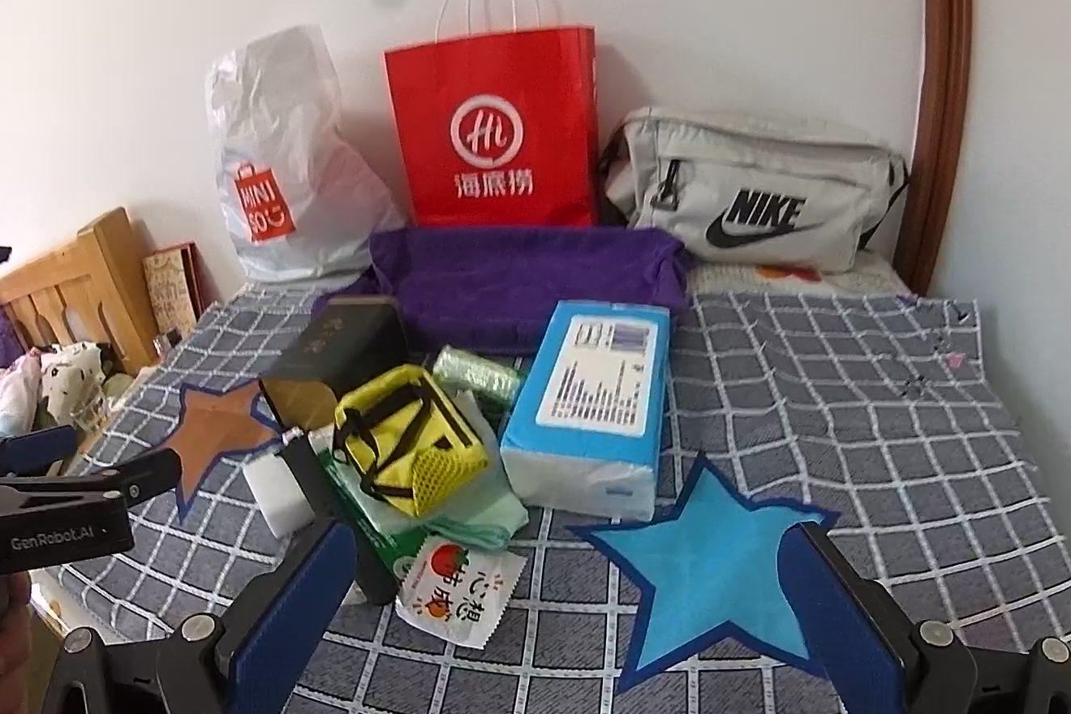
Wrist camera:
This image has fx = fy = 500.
<question>A slot cut to match the width of the grey Nike waist bag at <744, 191> is used for the blue tissue pack at <582, 436>. Is the slot too narrow or too wide for it?</question>
<answer>too wide</answer>
<question>If a claw at its widest opening fit the blue tissue pack at <582, 436> with no room to spare, could it pick up the grey Nike waist bag at <744, 191>?</question>
<answer>no</answer>
<question>Pushed sideways the short way to the frame's border, which border does the grey Nike waist bag at <744, 191> hit, right or left?</question>
<answer>right</answer>
